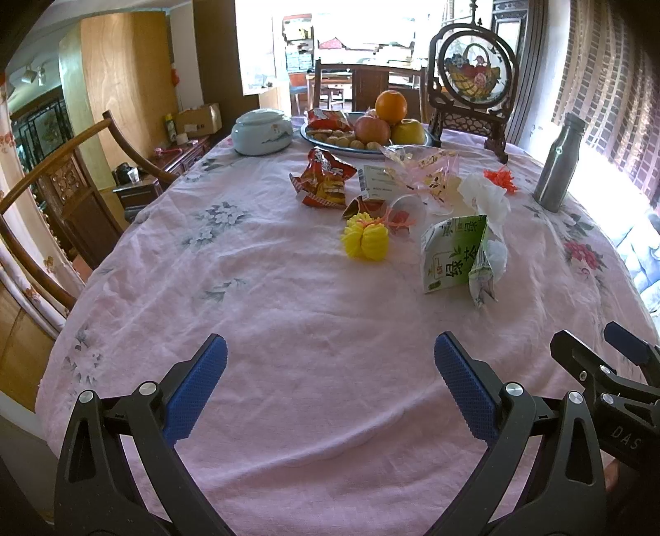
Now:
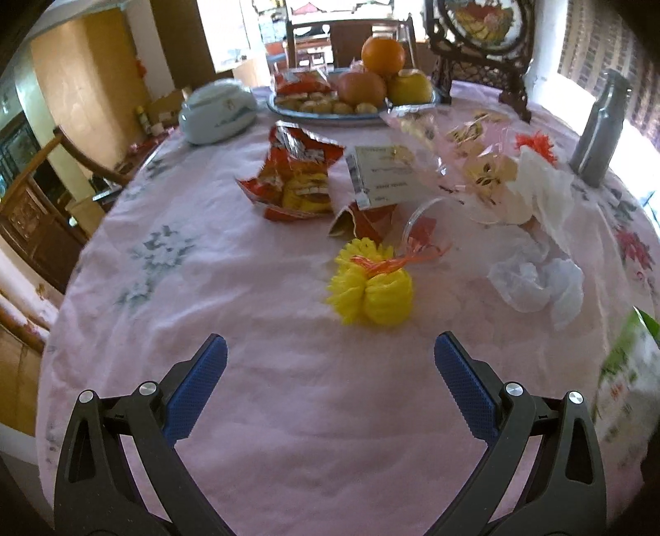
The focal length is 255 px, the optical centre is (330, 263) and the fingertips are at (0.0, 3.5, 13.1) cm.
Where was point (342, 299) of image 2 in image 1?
[349, 238]
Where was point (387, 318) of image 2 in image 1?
[374, 251]
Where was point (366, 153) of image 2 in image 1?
[369, 169]
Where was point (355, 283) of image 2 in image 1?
[357, 230]
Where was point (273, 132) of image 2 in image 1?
[312, 152]
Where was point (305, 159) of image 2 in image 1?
[331, 172]
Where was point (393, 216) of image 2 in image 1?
[382, 207]
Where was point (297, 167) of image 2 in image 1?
[327, 175]
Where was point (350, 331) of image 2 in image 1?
[352, 263]
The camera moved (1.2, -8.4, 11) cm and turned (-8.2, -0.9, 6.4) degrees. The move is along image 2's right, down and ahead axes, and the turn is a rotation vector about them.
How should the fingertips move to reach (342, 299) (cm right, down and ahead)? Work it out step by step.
In image 1: (349, 238)
Lens distortion: small
Corrected for the turn = (349, 238) rotated by (8.2, 0.9, -6.4) degrees = (349, 198)
Disparity in y = 198 - 299 = -101 px
Pixels from centre = 198 - 263 = -65 px
Depth = (focal length × move down - pixels from centre × move ahead) / disparity = (255 × (-8.4) - (-65) × 11) / (-101) = (-2142 - (-715)) / (-101) = -1427 / (-101) = 14.1 cm
Right of the camera = (x - centre x) × depth / focal length = (342 - 330) × 14.1 / 255 = 0.7 cm
Down from the camera = (y - centre y) × depth / focal length = (299 - 263) × 14.1 / 255 = 2.0 cm
Offset = (right, down, depth) - fingertips = (0.7, 2.0, 14.1) - (0.0, 3.5, 13.1) = (0.7, -1.5, 1.0) cm
Would closing now pinch that exact spot? maybe
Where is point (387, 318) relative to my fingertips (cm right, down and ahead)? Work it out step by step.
In image 1: (374, 251)
Lens distortion: small
Corrected for the turn = (374, 251) rotated by (8.2, 0.9, -6.4) degrees = (375, 209)
Disparity in y = 209 - 318 = -109 px
Pixels from centre = 209 - 263 = -54 px
Depth = (focal length × move down - pixels from centre × move ahead) / disparity = (255 × (-8.4) - (-54) × 11) / (-109) = (-2142 - (-594)) / (-109) = -1548 / (-109) = 14.2 cm
Right of the camera = (x - centre x) × depth / focal length = (387 - 330) × 14.2 / 255 = 3.2 cm
Down from the camera = (y - centre y) × depth / focal length = (318 - 263) × 14.2 / 255 = 3.1 cm
Offset = (right, down, depth) - fingertips = (3.2, 3.1, 14.2) - (0.0, 3.5, 13.1) = (3.2, -0.4, 1.1) cm
Would closing now pinch that exact spot? maybe
